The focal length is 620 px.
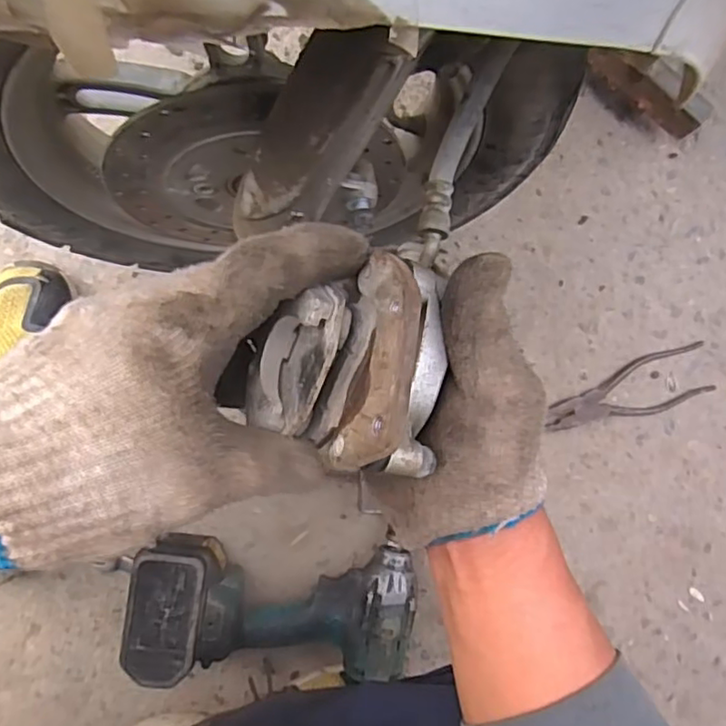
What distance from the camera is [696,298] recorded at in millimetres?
644

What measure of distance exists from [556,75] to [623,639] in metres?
0.56

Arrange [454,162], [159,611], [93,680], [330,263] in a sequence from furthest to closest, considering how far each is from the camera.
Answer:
[93,680] → [159,611] → [454,162] → [330,263]

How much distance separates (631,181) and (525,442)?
0.48 metres

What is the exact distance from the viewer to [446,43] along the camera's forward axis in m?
0.23

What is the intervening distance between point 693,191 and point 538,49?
42.3 cm

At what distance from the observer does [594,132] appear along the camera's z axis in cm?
63.3

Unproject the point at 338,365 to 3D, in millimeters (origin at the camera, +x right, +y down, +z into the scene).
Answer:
(-9, 1, 242)

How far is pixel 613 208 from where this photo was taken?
63.1 centimetres

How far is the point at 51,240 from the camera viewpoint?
440 millimetres

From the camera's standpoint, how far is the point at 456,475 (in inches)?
10.25

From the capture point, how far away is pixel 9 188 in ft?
1.22

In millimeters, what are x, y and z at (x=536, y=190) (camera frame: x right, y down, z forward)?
(175, -174, 624)

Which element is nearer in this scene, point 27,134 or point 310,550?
point 27,134

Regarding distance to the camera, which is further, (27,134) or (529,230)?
(529,230)

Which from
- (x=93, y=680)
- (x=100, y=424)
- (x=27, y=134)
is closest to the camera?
(x=100, y=424)

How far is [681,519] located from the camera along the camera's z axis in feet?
2.11

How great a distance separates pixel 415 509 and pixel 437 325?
0.287 feet

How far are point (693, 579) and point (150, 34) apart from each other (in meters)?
0.70

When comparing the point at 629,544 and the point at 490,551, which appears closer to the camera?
the point at 490,551

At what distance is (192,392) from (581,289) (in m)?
0.51

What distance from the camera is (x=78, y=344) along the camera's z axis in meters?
0.20

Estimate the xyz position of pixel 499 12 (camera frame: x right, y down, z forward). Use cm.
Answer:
(3.8, -9.8, 17.2)
